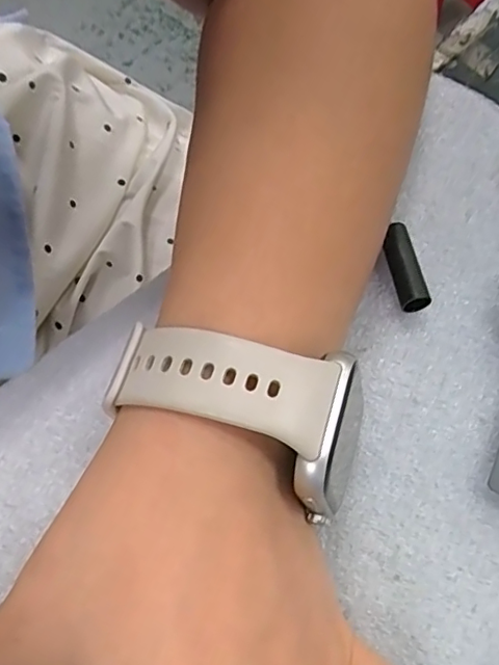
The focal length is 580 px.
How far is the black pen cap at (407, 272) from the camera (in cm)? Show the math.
Opposite edges: (389, 225), (418, 311)
Real size: about 3.0 cm
Size in pixels = sqrt((418 - 389)^2 + (311 - 225)^2) = 91 px
Distance = focal length * real size / size in pixels = 580 * 3.0 / 91 = 19.1 cm
